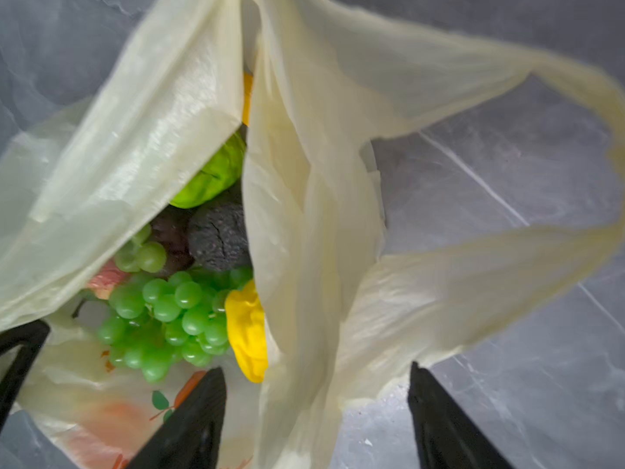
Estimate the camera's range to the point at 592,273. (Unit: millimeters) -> 191
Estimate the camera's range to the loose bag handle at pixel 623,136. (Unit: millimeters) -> 178
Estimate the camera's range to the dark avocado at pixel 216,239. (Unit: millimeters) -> 197
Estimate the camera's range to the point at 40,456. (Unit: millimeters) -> 345
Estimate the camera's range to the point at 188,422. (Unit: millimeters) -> 74
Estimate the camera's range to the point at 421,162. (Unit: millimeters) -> 208
